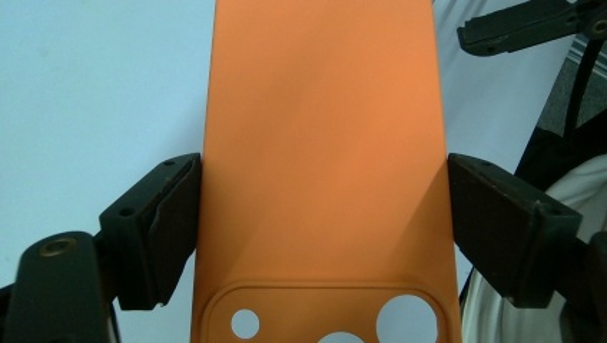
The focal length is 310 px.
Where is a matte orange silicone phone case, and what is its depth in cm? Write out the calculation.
Position in the image: (325, 239)
Opposite edges: (204, 171), (445, 171)
Span in pixels = 445 - 204 = 241 px
True span ≈ 7.2 cm
Depth = focal length × true span / span in pixels = 310 × 7.2 / 241 = 9.3 cm
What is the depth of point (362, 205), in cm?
9.0
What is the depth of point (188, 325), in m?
0.20
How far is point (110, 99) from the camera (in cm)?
23.1
